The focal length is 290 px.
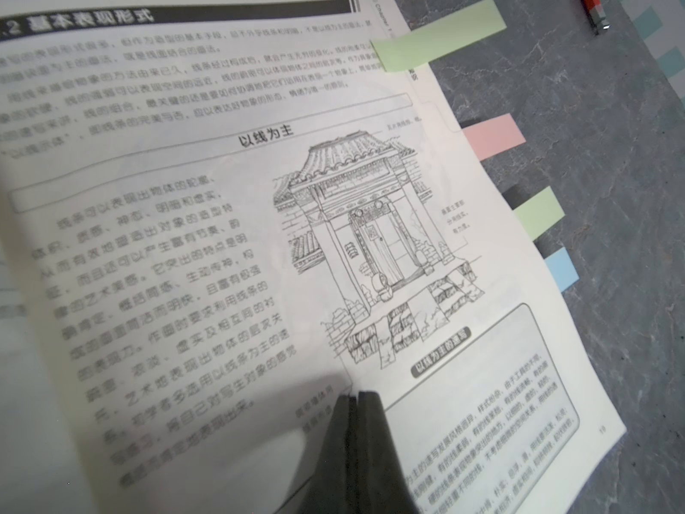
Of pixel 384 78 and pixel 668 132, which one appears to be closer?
pixel 384 78

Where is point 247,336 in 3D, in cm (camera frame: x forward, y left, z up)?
(9.5, 3.1, -2.4)

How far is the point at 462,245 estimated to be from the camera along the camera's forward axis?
133mm

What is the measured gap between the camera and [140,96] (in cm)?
10.2

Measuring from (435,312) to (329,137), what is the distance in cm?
8.3

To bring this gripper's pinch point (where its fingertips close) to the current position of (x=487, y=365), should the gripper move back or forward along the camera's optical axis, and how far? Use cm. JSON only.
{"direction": "forward", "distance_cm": 2.7}

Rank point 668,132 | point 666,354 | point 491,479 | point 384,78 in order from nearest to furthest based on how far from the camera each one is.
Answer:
point 491,479, point 384,78, point 666,354, point 668,132

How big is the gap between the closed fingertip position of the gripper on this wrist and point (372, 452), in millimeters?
26

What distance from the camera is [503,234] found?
0.144 meters

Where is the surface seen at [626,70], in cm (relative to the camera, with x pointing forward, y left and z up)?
(28.2, -29.4, 18.1)

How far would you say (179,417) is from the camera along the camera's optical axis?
0.085 meters

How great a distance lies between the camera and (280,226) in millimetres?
107

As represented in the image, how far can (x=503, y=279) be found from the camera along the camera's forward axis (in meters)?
0.137

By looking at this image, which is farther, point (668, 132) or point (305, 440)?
point (668, 132)

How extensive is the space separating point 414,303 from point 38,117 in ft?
0.454

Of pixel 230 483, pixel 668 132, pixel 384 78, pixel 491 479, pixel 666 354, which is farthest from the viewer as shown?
pixel 668 132

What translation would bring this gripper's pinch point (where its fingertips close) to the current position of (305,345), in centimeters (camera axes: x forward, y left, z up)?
(0.4, 1.6, 2.0)

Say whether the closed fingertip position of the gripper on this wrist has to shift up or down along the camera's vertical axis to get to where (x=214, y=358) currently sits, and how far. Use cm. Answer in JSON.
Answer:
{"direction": "up", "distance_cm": 1.9}

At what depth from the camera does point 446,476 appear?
0.347 feet

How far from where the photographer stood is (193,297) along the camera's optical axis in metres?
0.092

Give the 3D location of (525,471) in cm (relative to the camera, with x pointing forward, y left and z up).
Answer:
(11.7, -7.6, -8.3)

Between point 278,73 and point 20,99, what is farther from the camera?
point 278,73

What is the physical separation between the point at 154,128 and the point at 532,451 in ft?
0.619

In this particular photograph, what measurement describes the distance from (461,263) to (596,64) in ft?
0.942

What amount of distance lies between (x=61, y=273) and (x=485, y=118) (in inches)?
8.65

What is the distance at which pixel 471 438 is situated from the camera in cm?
11.3

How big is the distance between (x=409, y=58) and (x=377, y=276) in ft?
0.378
